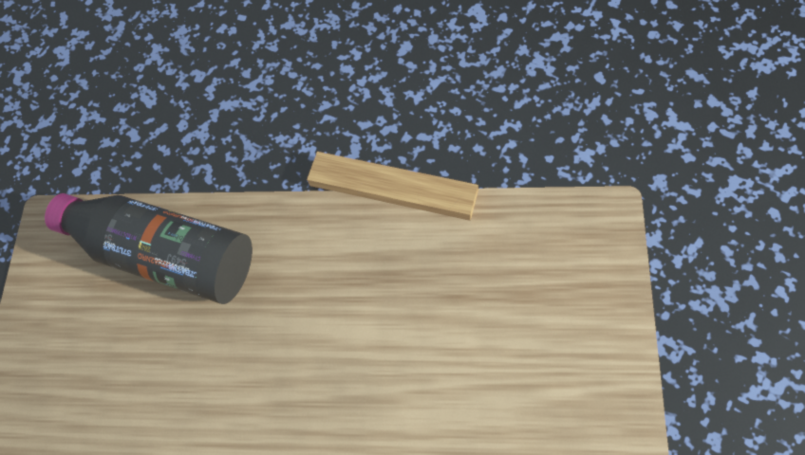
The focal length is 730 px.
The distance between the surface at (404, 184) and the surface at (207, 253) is 15.6 centimetres.
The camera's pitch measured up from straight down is 23 deg.
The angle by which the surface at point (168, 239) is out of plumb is 90 deg.
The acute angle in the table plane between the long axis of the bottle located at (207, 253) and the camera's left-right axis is 20 deg.
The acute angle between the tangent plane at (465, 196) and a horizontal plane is 0 deg.
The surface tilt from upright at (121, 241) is 65 deg.
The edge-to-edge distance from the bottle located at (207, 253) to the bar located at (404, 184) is 6.6 centimetres.
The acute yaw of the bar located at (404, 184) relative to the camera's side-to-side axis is 16 deg.
